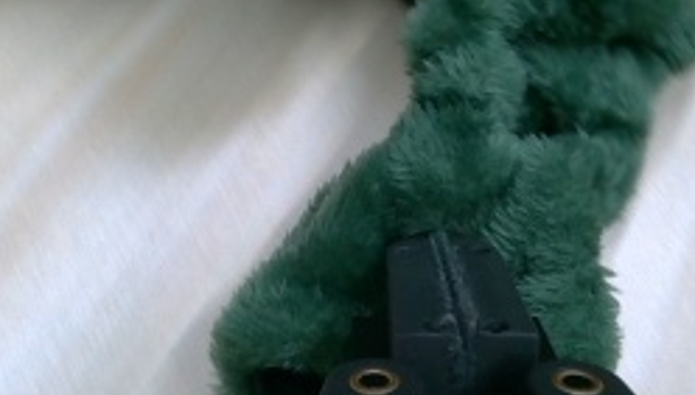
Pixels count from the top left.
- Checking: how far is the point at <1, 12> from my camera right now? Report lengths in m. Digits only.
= 0.129
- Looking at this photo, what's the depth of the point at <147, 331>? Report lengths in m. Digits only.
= 0.106
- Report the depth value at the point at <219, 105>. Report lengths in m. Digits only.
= 0.125
